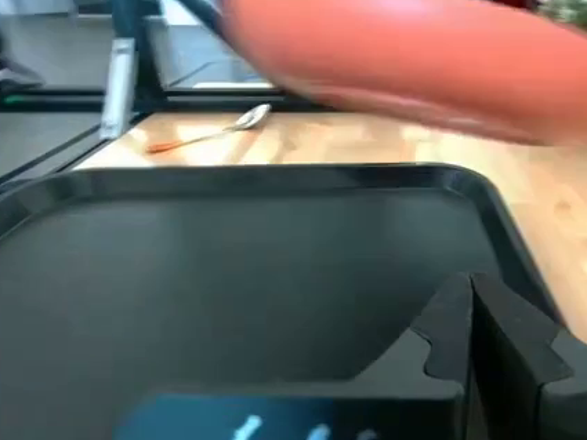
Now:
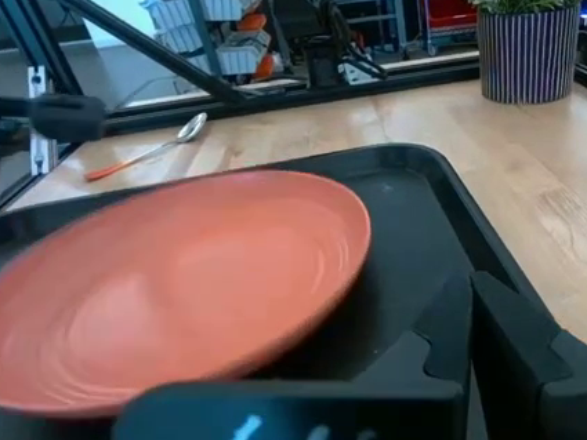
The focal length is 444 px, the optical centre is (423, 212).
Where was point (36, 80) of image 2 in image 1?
[121, 51]
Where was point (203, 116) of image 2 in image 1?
[266, 107]
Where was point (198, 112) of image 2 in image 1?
[261, 102]
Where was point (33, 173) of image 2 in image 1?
[102, 136]
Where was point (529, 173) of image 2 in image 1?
[575, 214]
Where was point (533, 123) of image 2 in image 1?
[584, 165]
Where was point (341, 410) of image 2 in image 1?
on the gripper
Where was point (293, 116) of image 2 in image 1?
[349, 121]
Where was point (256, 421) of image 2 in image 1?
on the gripper
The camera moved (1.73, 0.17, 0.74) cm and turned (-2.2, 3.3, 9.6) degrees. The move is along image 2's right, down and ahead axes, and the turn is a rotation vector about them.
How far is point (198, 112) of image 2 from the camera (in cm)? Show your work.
Same point in image 1: (261, 102)
Lens distortion: small
Without the rotation = (261, 102) rotated by (2.2, -3.3, -9.6) degrees = (212, 113)
Shift in x = 212 - 198 = 14 px
Pixels from centre = 212 - 423 = -211 px
Depth = (focal length * move right - pixels from centre * move ahead) / shift = (444 * 1.73 - (-211) * 0.74) / 14 = (768.12 - (-156.14)) / 14 = 924.26 / 14 = 66.0 cm
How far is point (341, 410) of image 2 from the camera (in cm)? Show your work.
Same point in image 1: it moves with the camera, so can't triangulate
Depth ~ 3.4 cm
